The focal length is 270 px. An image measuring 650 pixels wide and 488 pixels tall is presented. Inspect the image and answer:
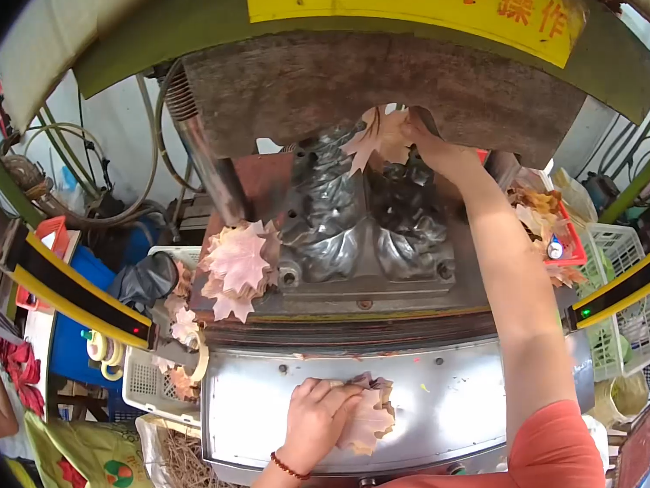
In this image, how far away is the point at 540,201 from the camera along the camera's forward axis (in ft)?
1.35

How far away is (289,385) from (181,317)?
41.7 cm

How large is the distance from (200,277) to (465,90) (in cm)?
36.7

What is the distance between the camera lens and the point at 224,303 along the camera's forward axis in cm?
32.9

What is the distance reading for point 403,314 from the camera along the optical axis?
32.8cm

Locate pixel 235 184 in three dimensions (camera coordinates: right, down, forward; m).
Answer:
(-0.122, -0.080, 0.342)

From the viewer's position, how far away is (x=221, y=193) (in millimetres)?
339

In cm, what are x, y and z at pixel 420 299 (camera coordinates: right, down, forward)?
(11.8, 6.9, 31.1)

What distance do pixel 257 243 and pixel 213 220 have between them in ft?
0.37

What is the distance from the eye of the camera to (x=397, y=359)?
397 mm

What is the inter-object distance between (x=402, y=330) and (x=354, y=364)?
102mm

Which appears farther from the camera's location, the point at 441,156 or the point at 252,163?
the point at 252,163

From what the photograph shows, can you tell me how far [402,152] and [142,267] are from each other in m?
0.73

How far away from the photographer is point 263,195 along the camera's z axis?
41.9 cm

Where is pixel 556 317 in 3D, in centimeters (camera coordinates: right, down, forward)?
(22.7, 7.4, 18.3)

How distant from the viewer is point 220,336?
36.6cm

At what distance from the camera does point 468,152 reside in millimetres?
251

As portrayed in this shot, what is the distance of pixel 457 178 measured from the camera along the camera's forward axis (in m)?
0.26

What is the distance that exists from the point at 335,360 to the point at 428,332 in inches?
5.85
